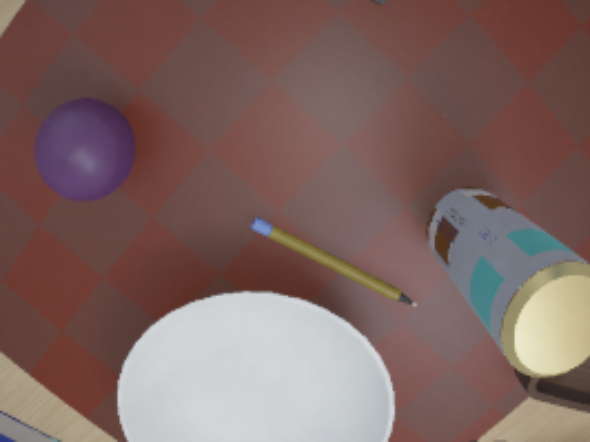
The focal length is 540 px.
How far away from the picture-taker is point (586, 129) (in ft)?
1.003

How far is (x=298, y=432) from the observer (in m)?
0.357

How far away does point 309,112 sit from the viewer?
0.302m

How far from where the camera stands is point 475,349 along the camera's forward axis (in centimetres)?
34.8

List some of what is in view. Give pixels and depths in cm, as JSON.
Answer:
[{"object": "ball", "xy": [85, 149], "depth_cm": 25.0}, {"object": "pen", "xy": [329, 260], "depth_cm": 31.9}, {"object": "bowl", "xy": [256, 403], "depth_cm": 35.2}, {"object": "can", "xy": [520, 283], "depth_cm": 19.5}]

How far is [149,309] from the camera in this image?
335 mm

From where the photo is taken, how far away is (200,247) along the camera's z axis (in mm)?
323
